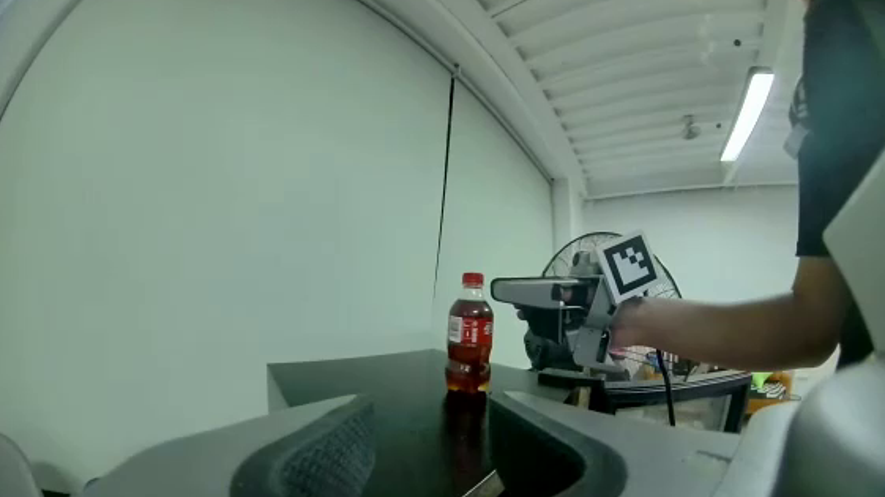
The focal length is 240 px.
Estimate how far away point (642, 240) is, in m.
0.21
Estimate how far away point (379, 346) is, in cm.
87.8
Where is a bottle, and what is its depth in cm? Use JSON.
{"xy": [467, 335], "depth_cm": 28.6}
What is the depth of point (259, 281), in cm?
58.0
